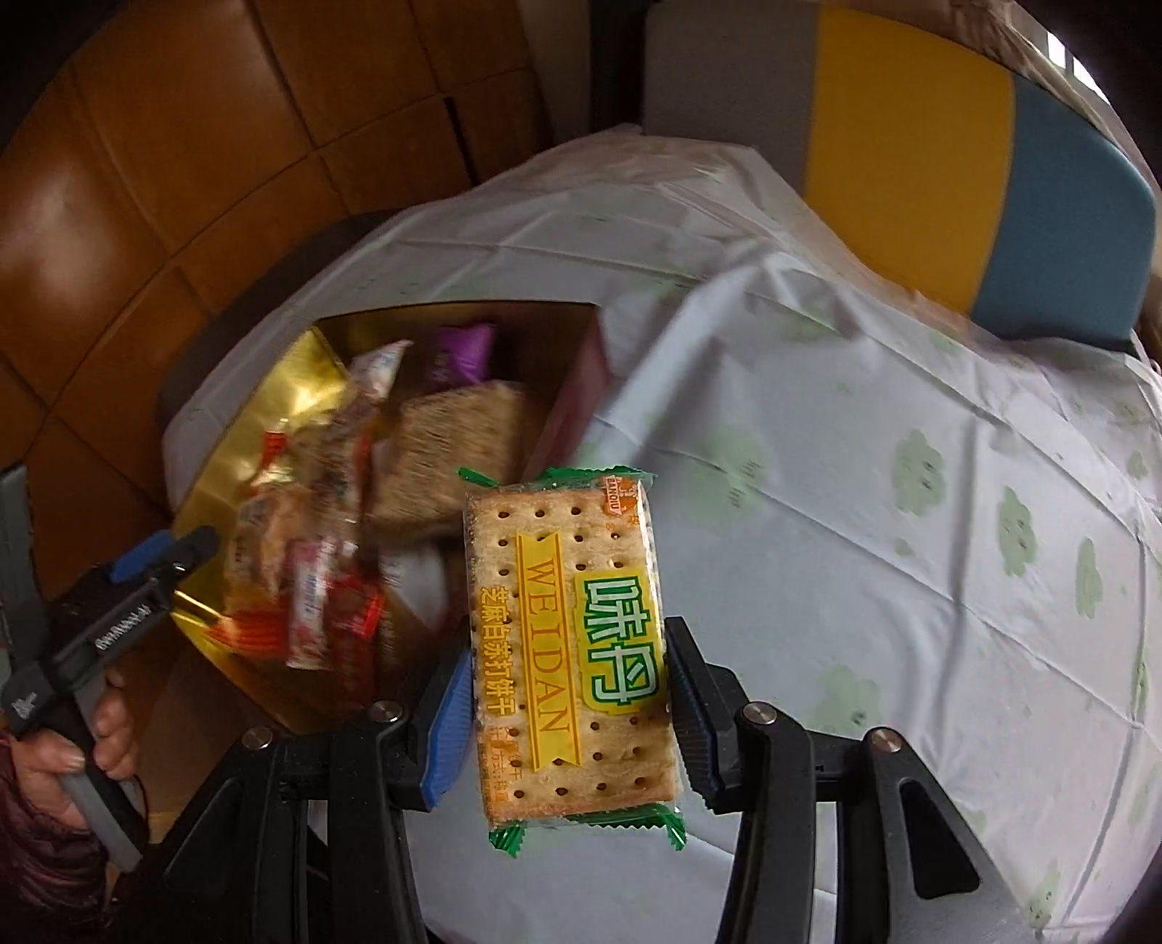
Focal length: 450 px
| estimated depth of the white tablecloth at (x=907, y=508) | 209 mm |
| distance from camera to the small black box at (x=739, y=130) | not visible |
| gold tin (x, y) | (x=290, y=384) |
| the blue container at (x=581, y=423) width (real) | not in this picture |
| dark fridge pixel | not found |
